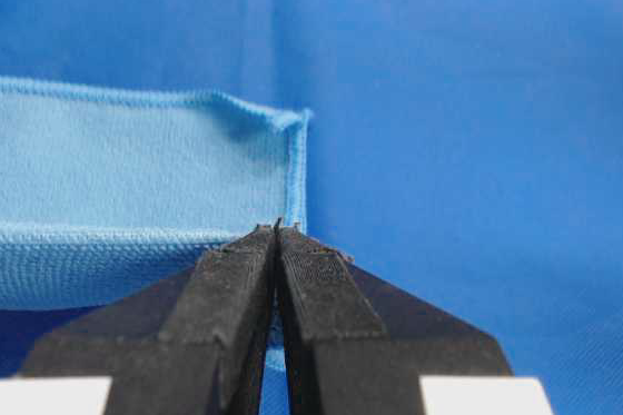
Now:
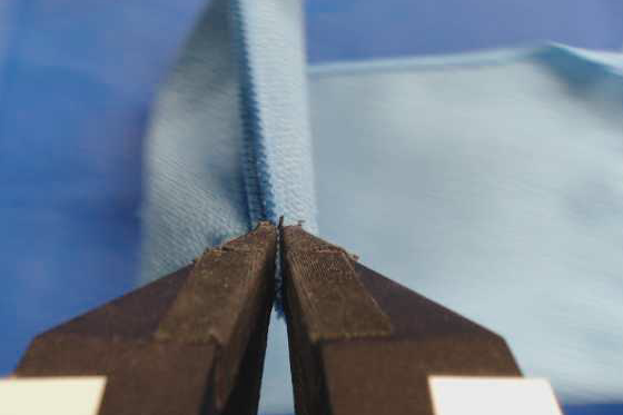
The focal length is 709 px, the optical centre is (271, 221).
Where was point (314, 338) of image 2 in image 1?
on the gripper
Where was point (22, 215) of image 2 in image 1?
out of view
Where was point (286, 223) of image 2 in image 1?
moved
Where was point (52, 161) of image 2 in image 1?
out of view
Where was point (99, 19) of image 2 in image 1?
out of view
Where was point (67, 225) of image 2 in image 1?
out of view
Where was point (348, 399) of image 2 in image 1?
on the gripper
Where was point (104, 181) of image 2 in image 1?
out of view
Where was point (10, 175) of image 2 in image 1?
out of view
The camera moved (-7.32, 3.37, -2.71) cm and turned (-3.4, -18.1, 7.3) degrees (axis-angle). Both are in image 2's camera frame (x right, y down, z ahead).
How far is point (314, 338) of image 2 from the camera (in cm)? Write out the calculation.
Match in image 1: it moves with the camera, so can't triangulate
Estimated depth ≈ 9.8 cm
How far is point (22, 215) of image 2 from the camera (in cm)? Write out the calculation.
Match in image 1: out of view, so can't triangulate
Estimated depth ≈ 27.9 cm
